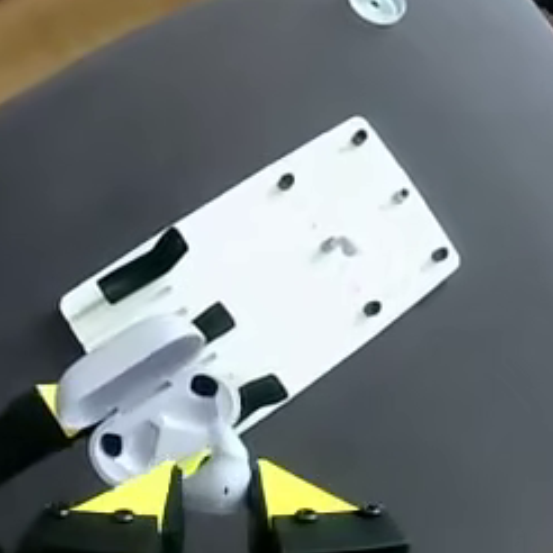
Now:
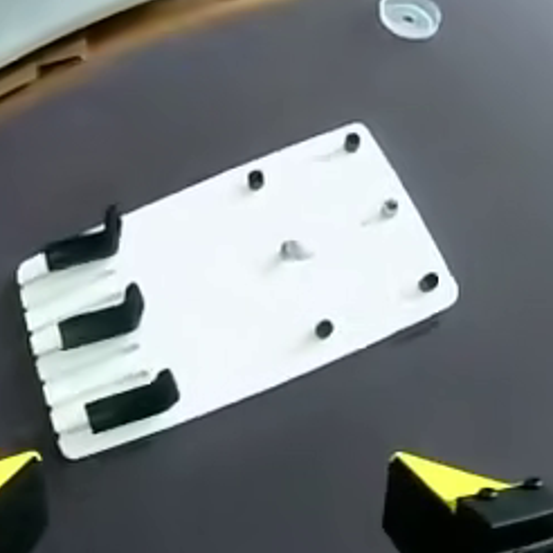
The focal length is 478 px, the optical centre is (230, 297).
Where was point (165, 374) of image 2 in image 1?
[268, 378]
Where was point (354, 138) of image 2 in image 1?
[361, 133]
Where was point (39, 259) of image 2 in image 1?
[87, 291]
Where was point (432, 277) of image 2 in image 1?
[442, 251]
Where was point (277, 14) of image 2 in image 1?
[255, 1]
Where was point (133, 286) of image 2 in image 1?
[217, 305]
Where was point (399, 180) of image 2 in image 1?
[401, 168]
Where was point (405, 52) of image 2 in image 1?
[379, 40]
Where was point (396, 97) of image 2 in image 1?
[382, 87]
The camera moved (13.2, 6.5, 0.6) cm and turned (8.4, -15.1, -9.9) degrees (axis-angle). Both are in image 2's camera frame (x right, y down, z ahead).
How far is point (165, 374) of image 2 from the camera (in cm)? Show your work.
Match in image 1: (268, 378)
Lens distortion: small
Without the rotation = (268, 378) rotated by (-8.4, 15.1, 9.9) degrees = (382, 477)
Parallax in x = 382 − 165 = 217 px
Pixels from centre = 382 − 230 = 152 px
Depth = (focal length × move right − pixels from centre × move ahead) / parallax = (478 × 13.2 − 152 × 0.6) / 217 = (6309.6 − 91.2) / 217 = 6218.4 / 217 = 28.7 cm
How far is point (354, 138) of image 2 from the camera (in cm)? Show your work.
Match in image 1: (361, 133)
Lens distortion: too large to triangulate
Depth ≈ 34.3 cm
